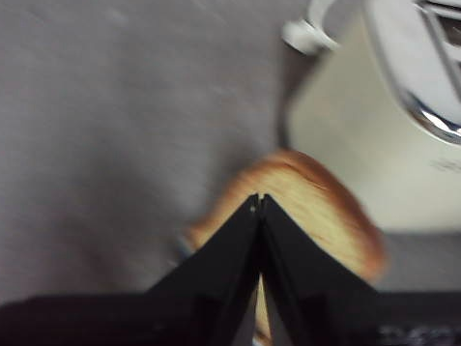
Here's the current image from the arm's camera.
Nearer to the end effector: the bread at pixel (315, 203) or the toaster at pixel (406, 139)?
The bread.
